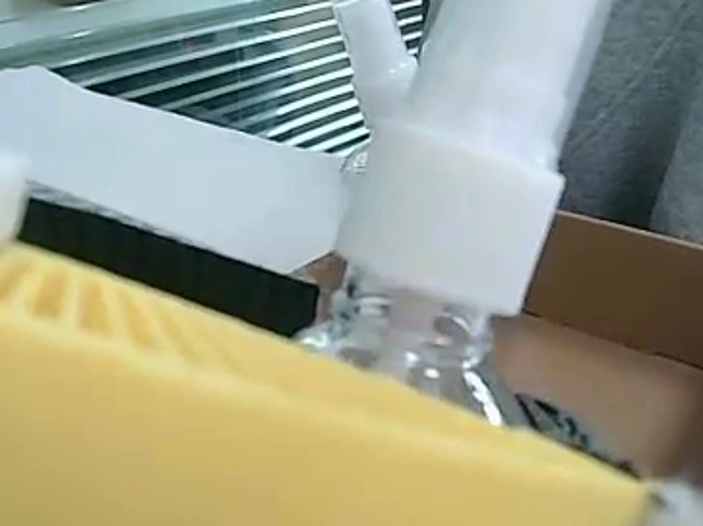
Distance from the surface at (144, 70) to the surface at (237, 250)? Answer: Best guess: 53.6 cm.
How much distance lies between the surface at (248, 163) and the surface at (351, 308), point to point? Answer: The distance is about 42.6 cm.
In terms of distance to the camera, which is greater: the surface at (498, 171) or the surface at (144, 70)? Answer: The surface at (144, 70) is the more distant one.
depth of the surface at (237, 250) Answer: It's roughly 43.8 cm from the lens.
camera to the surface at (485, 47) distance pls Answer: Around 11.7 cm.
